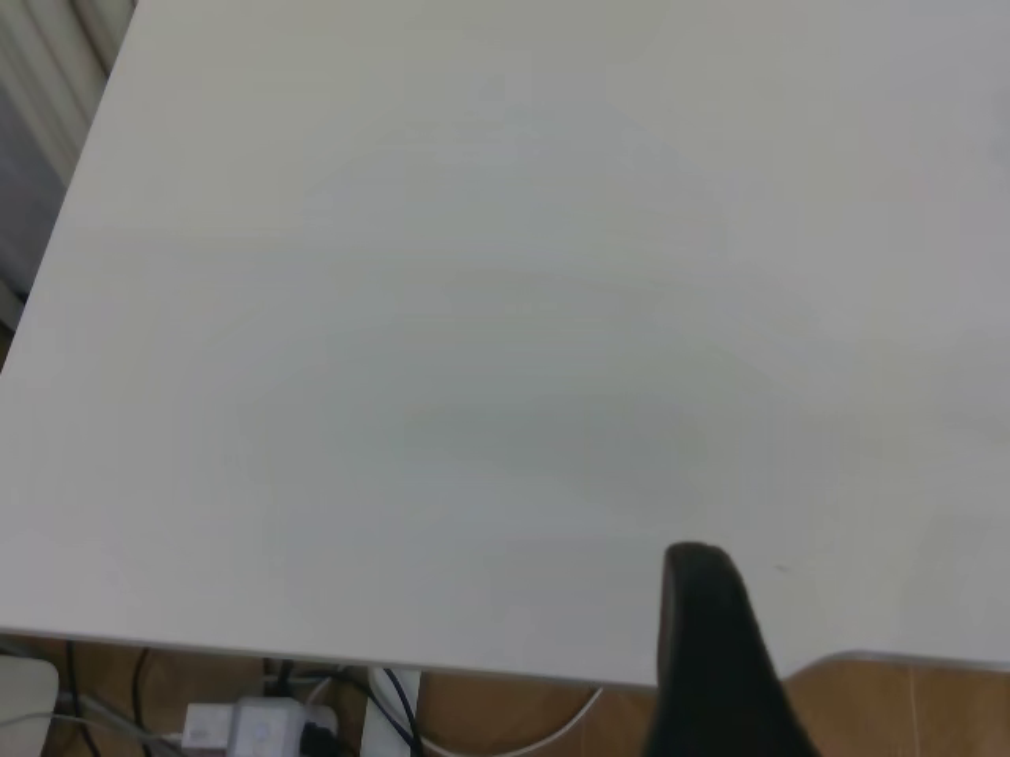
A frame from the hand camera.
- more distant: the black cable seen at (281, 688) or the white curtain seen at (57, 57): The black cable
